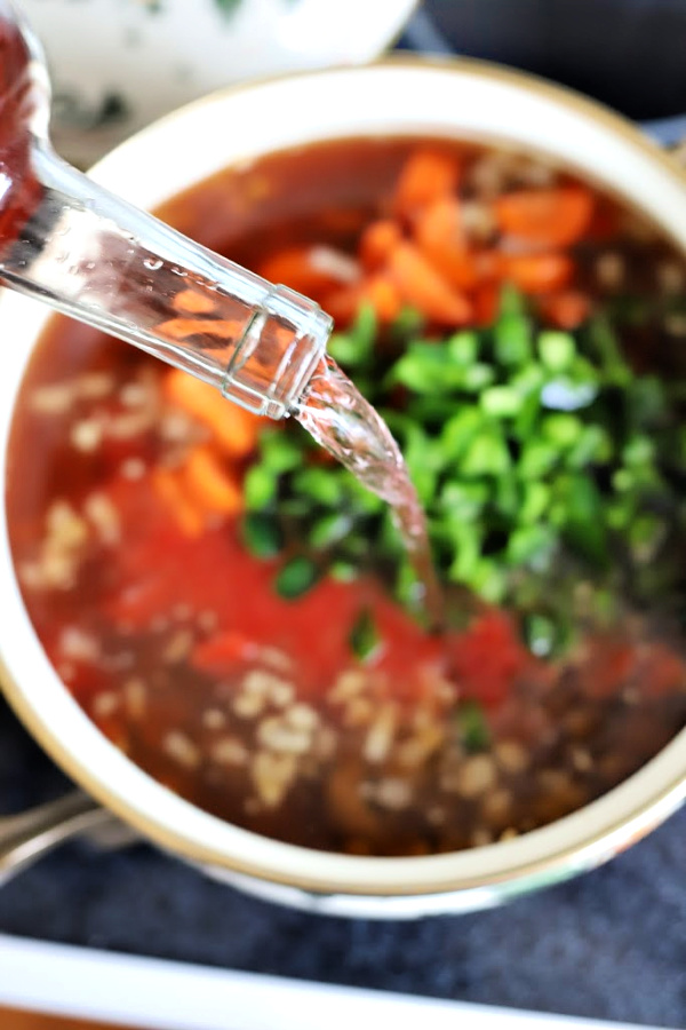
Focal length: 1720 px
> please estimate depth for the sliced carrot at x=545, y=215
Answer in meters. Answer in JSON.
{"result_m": 0.529}
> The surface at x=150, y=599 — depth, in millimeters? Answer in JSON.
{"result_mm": 511}
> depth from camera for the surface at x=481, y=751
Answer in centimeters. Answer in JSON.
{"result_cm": 48.9}
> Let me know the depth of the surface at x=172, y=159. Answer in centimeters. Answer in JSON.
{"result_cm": 51.0}
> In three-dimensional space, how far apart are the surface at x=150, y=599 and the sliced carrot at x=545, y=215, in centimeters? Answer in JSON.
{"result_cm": 16.9}
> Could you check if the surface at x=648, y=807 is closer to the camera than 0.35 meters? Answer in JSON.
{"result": false}
